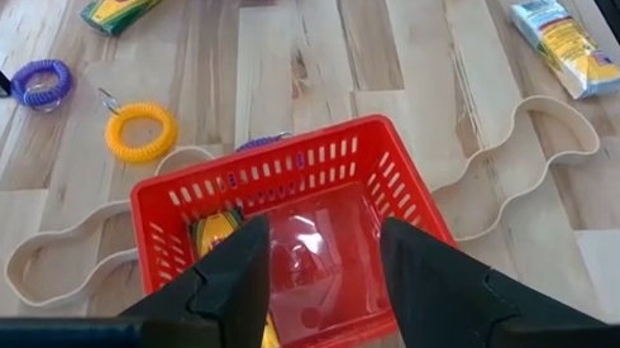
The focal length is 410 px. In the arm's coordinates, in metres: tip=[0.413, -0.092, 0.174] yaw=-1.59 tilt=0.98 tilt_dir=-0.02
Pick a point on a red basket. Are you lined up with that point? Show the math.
Red basket: at (330, 180)
Spot straight below the gripper: (310, 341)
Offset right in the image ~ 0.017 m
Offset up in the image ~ 0.105 m
Image right, in the arm's axes = (cos(yaw), sin(yaw)) = (cos(-1.59), sin(-1.59)) = (-0.019, -1.000)
Image up, in the arm's axes = (-sin(yaw), cos(yaw)) = (1.000, -0.019)
Move = offset right * image right + offset up * image up = 0.017 * (-0.019, -1.000) + 0.105 * (1.000, -0.019) = (0.105, -0.019) m
Goal = tip + move = (0.413, -0.092) + (0.105, -0.019) = (0.518, -0.111) m
Length of the move = sqrt(0.105**2 + (-0.019)**2) = 0.107 m
Lined up (within 0.02 m)? 0.107 >= 0.02, so no
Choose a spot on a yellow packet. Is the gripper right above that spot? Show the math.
Yellow packet: at (590, 75)
Spot straight below the gripper: (310, 341)
Offset right in the image ~ 0.209 m
Offset up in the image ~ 0.179 m
Image right, in the arm's axes = (cos(yaw), sin(yaw)) = (cos(-1.59), sin(-1.59)) = (-0.019, -1.000)
Image up, in the arm's axes = (-sin(yaw), cos(yaw)) = (1.000, -0.019)
Move = offset right * image right + offset up * image up = 0.209 * (-0.019, -1.000) + 0.179 * (1.000, -0.019) = (0.175, -0.212) m
Goal = tip + move = (0.413, -0.092) + (0.175, -0.212) = (0.588, -0.304) m
Length of the move = sqrt(0.175**2 + (-0.212)**2) = 0.275 m
Lined up (within 0.02 m)? 0.275 >= 0.02, so no
